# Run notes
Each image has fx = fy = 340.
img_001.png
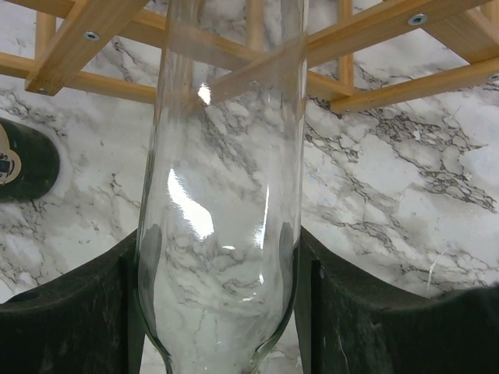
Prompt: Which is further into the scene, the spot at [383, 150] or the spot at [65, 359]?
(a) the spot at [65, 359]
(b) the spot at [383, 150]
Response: (b) the spot at [383, 150]

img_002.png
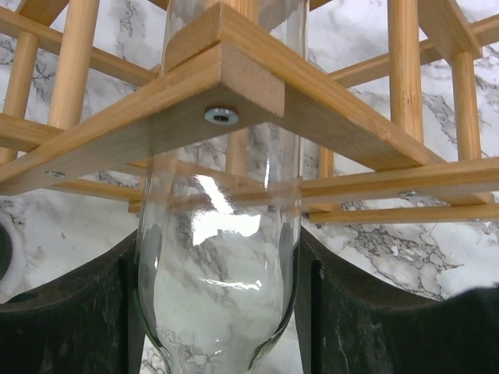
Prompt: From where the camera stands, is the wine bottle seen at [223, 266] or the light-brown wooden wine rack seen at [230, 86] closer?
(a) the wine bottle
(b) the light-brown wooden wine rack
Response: (b) the light-brown wooden wine rack

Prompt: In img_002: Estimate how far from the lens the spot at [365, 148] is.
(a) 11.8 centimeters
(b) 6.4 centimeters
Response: (a) 11.8 centimeters

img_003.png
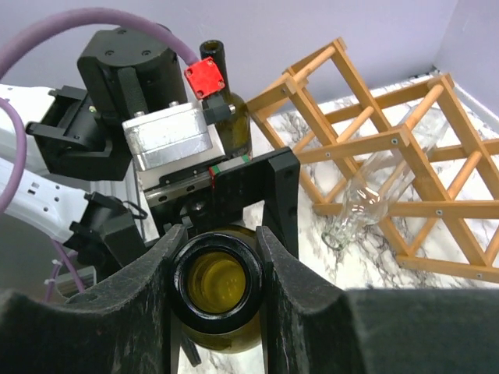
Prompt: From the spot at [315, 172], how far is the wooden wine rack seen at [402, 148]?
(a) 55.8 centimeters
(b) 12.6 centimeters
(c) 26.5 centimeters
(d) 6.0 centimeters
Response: (c) 26.5 centimeters

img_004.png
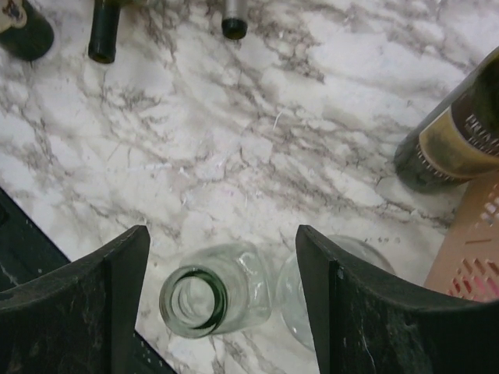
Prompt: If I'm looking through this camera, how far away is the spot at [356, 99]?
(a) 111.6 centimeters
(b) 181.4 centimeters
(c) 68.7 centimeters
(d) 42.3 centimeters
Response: (d) 42.3 centimeters

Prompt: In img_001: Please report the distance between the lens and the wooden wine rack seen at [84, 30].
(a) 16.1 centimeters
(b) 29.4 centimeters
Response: (a) 16.1 centimeters

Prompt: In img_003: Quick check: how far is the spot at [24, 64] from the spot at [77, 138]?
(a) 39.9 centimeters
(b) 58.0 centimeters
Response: (a) 39.9 centimeters

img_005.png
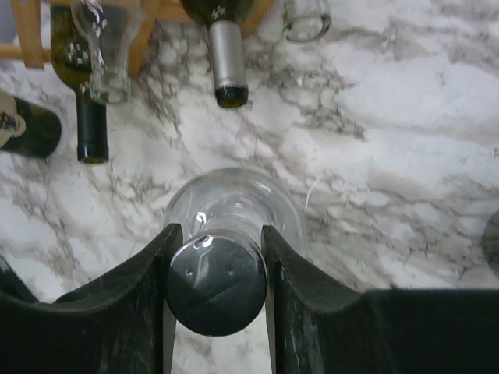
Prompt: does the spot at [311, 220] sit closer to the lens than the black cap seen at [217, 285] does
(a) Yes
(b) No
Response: (b) No

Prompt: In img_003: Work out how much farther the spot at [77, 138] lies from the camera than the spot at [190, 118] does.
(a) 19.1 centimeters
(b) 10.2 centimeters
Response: (b) 10.2 centimeters

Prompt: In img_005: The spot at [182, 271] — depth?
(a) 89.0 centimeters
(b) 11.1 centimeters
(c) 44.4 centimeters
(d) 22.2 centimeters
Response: (b) 11.1 centimeters

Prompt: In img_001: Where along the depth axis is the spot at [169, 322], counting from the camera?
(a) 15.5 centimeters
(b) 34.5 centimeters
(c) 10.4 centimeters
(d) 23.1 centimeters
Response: (c) 10.4 centimeters

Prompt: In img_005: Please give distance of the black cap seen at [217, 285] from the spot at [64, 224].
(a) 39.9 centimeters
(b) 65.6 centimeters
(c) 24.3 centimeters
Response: (a) 39.9 centimeters

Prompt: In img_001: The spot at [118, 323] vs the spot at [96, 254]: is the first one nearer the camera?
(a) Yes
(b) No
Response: (a) Yes

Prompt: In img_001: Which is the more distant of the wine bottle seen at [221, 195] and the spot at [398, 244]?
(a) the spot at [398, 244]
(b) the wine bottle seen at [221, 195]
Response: (a) the spot at [398, 244]

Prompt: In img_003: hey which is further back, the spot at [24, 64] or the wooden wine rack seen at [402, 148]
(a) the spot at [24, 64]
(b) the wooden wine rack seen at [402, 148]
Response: (a) the spot at [24, 64]

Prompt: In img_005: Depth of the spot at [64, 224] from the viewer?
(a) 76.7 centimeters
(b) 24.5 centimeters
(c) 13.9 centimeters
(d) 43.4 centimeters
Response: (d) 43.4 centimeters

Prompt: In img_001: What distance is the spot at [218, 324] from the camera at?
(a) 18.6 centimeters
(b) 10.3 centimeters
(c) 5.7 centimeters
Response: (b) 10.3 centimeters

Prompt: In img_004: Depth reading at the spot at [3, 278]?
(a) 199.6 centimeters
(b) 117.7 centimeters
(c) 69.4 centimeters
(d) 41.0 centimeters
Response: (d) 41.0 centimeters

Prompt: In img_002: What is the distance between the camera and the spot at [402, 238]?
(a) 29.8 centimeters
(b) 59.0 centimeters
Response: (a) 29.8 centimeters

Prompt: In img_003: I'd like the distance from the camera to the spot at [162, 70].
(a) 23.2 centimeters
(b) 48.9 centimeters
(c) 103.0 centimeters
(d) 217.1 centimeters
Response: (a) 23.2 centimeters

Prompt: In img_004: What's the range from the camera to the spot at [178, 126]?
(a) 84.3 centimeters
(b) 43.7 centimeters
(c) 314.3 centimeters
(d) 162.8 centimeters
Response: (b) 43.7 centimeters

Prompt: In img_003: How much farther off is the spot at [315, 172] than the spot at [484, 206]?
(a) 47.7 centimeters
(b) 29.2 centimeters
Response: (b) 29.2 centimeters

